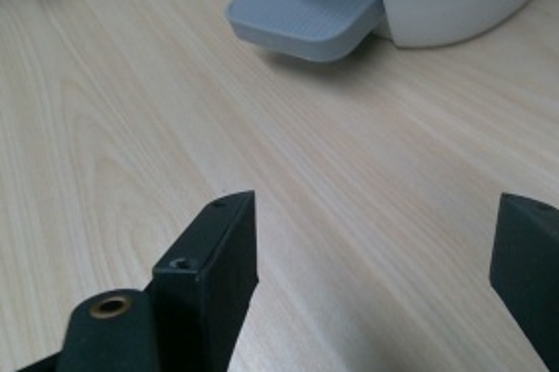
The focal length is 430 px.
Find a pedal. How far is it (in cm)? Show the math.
Position in the image: (305, 12)
Endpoints: (228, 17), (382, 15)
Span in pixels = sqrt((382 - 228)^2 + (17 - 15)^2) = 154 px
Physical span ≈ 6.8 cm
Distance = focal length * physical span / span in pixels = 430 * 6.8 / 154 = 19.0 cm
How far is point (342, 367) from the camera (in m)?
0.127
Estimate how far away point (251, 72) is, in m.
0.209
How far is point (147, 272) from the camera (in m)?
0.163
